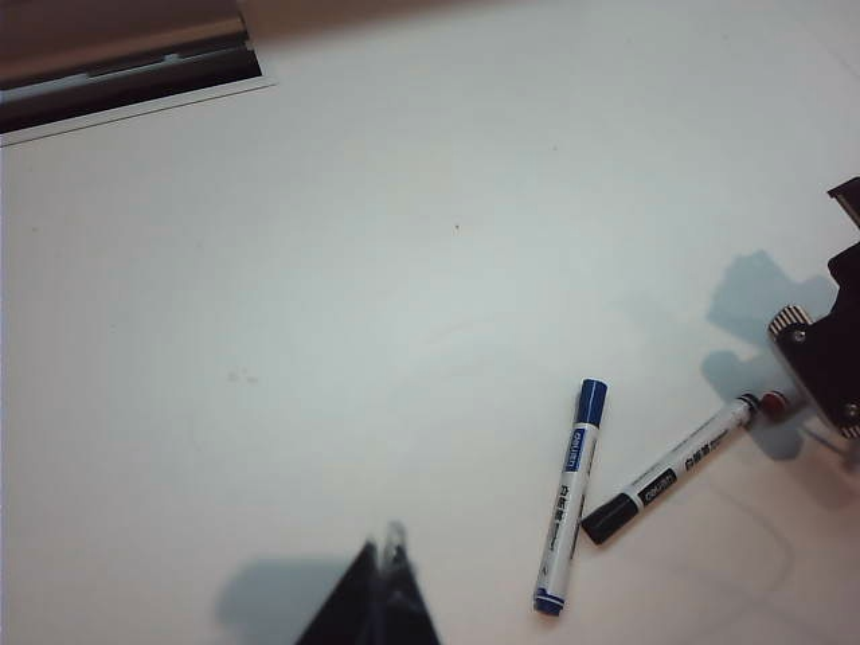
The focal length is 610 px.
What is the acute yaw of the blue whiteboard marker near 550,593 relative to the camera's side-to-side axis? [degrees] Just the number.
72

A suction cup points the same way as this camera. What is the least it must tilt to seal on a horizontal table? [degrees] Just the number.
29

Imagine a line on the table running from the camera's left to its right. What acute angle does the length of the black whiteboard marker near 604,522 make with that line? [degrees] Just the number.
35

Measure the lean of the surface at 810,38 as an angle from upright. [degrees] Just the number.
90

